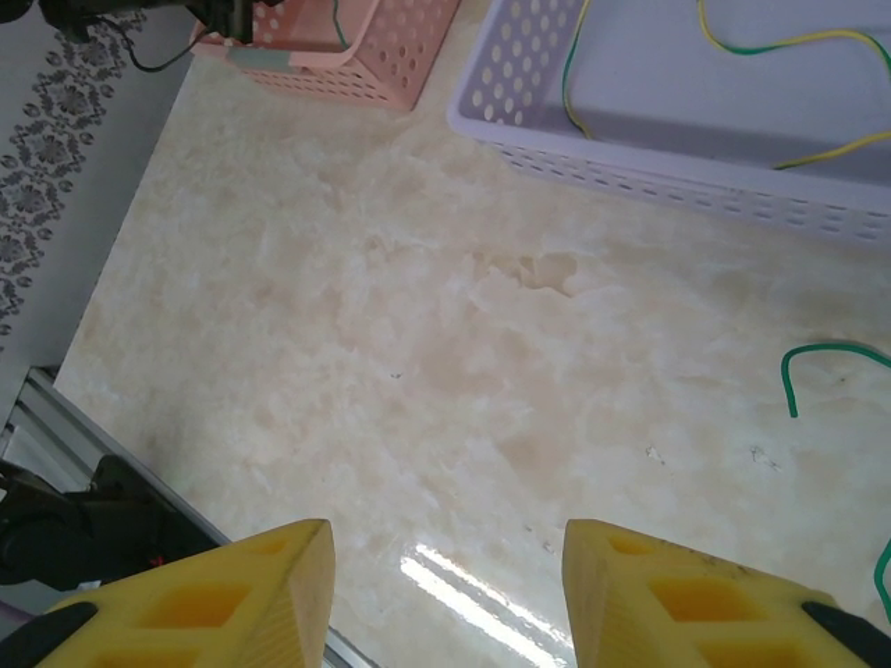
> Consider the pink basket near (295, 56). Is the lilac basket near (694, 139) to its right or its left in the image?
right
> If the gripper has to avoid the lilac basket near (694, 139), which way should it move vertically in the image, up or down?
down
